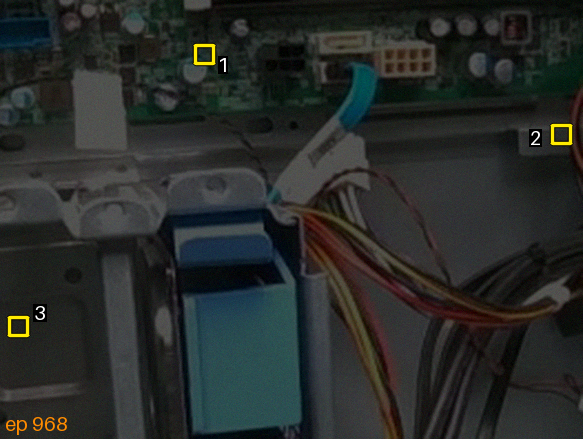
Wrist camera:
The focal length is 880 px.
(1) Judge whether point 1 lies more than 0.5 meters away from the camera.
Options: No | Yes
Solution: No
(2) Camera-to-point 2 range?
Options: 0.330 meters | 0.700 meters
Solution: 0.330 meters
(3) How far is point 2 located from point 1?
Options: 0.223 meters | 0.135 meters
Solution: 0.135 meters
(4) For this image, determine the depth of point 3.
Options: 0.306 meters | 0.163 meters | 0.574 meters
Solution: 0.306 meters
